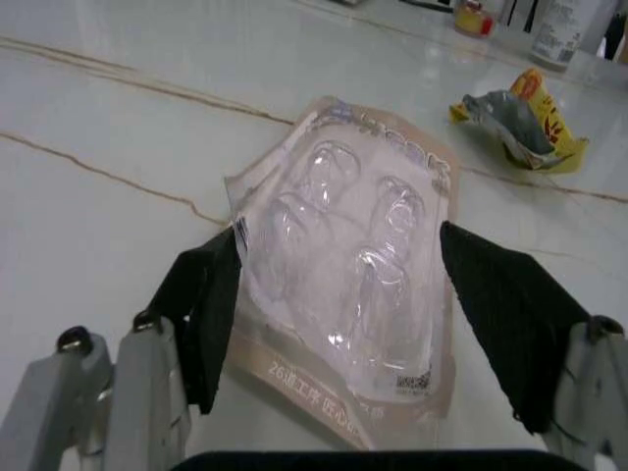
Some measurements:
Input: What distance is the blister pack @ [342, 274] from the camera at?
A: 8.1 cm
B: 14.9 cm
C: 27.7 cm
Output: B
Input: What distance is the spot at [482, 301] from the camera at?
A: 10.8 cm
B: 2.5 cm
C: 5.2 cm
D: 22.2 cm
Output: A
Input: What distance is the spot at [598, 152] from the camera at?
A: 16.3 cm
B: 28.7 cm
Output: B
